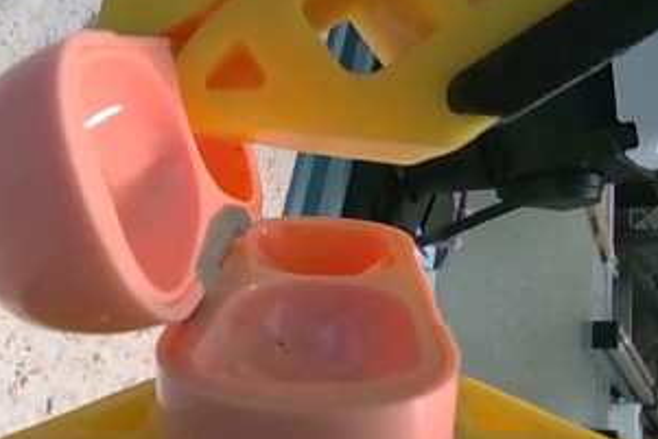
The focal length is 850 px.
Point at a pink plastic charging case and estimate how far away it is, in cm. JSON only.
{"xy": [86, 193], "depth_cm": 5.4}
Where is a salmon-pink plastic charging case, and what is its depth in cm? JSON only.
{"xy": [304, 350], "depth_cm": 6.6}
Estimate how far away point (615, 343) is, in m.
0.864
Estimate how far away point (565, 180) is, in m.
0.433
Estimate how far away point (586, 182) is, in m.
0.431
